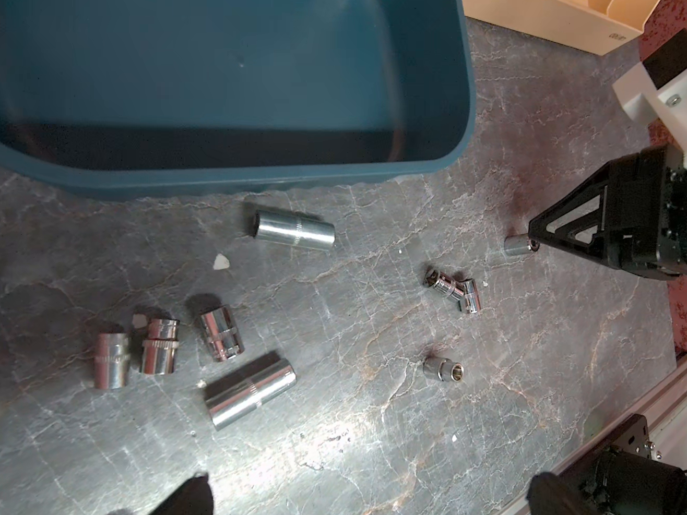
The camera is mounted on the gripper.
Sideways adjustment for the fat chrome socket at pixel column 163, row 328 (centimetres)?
left 10.0 cm
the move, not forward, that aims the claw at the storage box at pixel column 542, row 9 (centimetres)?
right 15.7 cm; up 15.9 cm
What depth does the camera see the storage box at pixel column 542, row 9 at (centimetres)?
approx. 31.7 cm
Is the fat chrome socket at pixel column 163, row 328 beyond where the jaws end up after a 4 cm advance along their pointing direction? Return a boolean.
true
